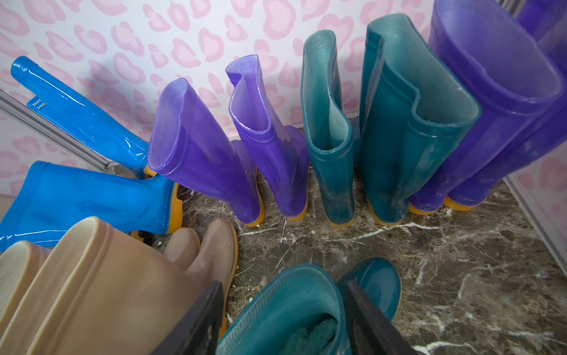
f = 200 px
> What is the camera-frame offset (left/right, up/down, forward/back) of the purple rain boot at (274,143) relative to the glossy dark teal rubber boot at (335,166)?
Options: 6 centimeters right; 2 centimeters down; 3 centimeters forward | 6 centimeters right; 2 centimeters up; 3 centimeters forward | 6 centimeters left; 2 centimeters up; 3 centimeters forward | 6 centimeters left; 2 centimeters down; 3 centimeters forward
6 centimeters left; 2 centimeters up; 3 centimeters forward
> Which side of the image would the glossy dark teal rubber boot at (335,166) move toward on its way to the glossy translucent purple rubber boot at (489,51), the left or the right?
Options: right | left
right
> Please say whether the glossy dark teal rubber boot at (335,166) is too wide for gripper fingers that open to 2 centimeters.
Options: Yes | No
Yes
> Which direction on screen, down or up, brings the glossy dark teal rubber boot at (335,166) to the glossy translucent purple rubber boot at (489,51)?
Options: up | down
up
